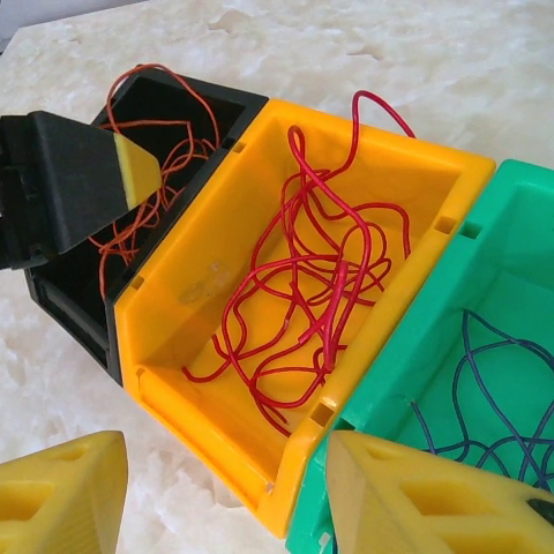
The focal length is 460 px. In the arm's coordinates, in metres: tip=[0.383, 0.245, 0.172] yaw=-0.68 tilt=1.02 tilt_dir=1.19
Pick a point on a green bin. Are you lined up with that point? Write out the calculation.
Green bin: pixel (536, 219)
Spot straight below the gripper: (366, 495)
Error right in the image ≈ 0.091 m
Error up in the image ≈ 0.091 m
Image right, in the arm's axes = (cos(yaw), sin(yaw)) = (cos(-0.68), sin(-0.68)) = (0.778, -0.629)
Image up, in the arm's axes = (-sin(yaw), cos(yaw)) = (0.629, 0.778)
Move = error right * image right + error up * image up = 0.091 * (0.778, -0.629) + 0.091 * (0.629, 0.778) = (0.128, 0.014) m
Goal = tip + move = (0.383, 0.245) + (0.128, 0.014) = (0.511, 0.259) m
Length of the move = sqrt(0.128^2 + 0.014^2) = 0.129 m
Lined up (within 0.02 m)? 0.129 >= 0.02, so no
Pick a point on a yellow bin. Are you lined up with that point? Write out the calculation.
Yellow bin: pixel (201, 277)
Spot straight below the gripper: (366, 495)
Error right in the image ≈ -0.064 m
Error up in the image ≈ 0.108 m
Image right, in the arm's axes = (cos(yaw), sin(yaw)) = (cos(-0.68), sin(-0.68)) = (0.778, -0.629)
Image up, in the arm's axes = (-sin(yaw), cos(yaw)) = (0.629, 0.778)
Move = error right * image right + error up * image up = -0.064 * (0.778, -0.629) + 0.108 * (0.629, 0.778) = (0.018, 0.124) m
Goal = tip + move = (0.383, 0.245) + (0.018, 0.124) = (0.401, 0.369) m
Length of the move = sqrt(0.018^2 + 0.124^2) = 0.125 m
Lined up (within 0.02 m)? 0.125 >= 0.02, so no
